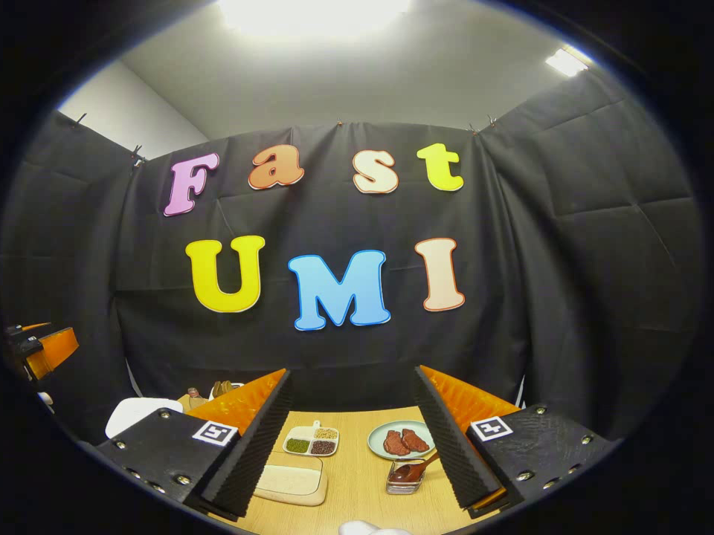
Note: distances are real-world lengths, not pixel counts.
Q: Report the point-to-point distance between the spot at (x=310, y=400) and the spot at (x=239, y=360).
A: The spot at (x=310, y=400) and the spot at (x=239, y=360) sit about 31.9 cm from each other.
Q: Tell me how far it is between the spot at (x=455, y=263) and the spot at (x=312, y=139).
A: Straight-line distance, the spot at (x=455, y=263) to the spot at (x=312, y=139): 85.2 cm.
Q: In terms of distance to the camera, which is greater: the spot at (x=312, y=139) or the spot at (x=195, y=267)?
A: For the spot at (x=312, y=139) versus the spot at (x=195, y=267), the deeper object is the spot at (x=312, y=139).
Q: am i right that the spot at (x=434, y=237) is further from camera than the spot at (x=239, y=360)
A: yes
